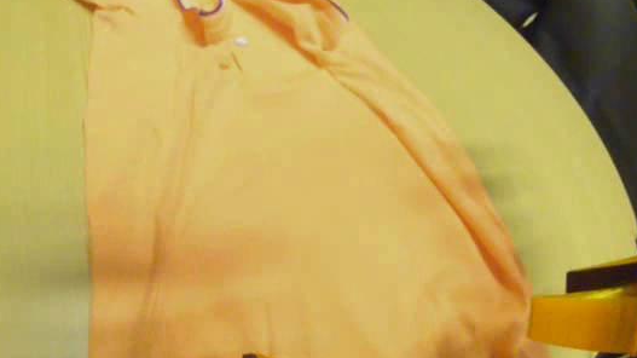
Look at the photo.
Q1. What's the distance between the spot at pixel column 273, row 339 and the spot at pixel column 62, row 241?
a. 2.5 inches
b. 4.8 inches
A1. b

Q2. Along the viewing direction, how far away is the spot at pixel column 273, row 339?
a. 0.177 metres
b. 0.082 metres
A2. a

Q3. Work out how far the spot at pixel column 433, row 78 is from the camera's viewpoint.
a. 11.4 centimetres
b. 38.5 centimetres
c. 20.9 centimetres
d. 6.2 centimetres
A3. b

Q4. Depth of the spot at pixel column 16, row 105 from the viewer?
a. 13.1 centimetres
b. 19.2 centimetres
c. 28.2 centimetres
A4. b

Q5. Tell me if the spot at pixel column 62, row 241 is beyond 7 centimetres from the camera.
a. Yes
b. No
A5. a

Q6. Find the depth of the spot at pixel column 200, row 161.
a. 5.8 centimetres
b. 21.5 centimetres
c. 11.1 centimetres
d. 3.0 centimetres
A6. b

